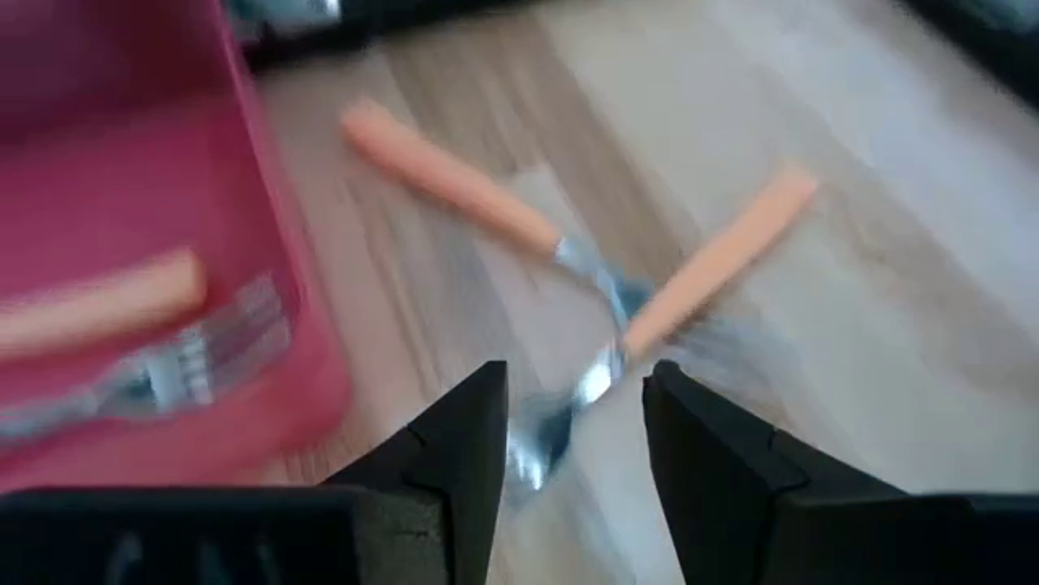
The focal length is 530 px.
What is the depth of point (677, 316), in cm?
19.8
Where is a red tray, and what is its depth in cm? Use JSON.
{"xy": [142, 173], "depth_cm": 22.5}
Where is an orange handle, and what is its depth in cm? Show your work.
Position in the image: (401, 153)
Edges: (439, 199), (462, 163)
Size in pixels = √((462 - 439)² + (199 - 163)²) = 43 px
Actual size ≈ 1.8 cm
Depth = focal length · actual size / size in pixels = 530 · 1.8 / 43 = 22.2 cm
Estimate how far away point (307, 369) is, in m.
0.153
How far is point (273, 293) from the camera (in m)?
0.193
